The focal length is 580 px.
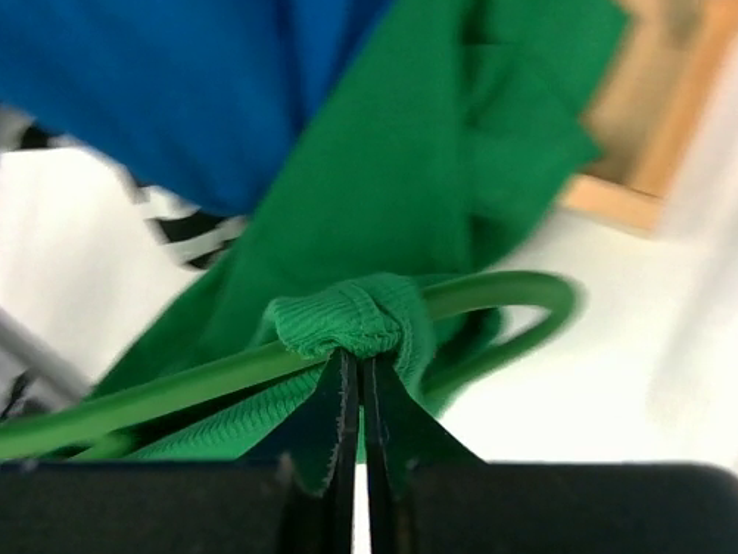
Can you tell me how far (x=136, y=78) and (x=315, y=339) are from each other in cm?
15.6

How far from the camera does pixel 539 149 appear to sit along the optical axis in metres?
0.279

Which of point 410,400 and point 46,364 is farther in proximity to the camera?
point 46,364

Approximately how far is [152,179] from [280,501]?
25.3 centimetres

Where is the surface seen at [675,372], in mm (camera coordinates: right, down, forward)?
(158, 49, 294)

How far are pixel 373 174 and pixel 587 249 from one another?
126mm

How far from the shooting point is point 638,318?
304 mm

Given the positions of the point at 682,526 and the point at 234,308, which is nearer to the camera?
the point at 682,526

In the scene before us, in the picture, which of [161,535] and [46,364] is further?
[46,364]

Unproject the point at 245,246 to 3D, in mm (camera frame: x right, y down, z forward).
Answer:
(-66, -16, 311)

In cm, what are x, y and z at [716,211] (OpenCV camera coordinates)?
(17.5, -3.3, 28.8)

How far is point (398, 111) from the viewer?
28.7cm

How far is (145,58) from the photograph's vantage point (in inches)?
9.04

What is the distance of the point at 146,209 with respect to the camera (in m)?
0.342

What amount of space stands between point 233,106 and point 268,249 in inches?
3.01

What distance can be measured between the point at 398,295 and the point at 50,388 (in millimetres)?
501

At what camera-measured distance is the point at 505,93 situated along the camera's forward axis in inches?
11.55

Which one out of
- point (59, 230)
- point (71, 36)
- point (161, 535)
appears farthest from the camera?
point (59, 230)

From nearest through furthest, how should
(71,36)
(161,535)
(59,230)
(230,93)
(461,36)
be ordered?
(161,535)
(71,36)
(230,93)
(461,36)
(59,230)

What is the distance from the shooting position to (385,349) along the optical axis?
135 mm

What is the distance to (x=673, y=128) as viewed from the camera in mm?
254

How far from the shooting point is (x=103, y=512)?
32 millimetres

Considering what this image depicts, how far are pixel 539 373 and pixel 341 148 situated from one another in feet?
0.549
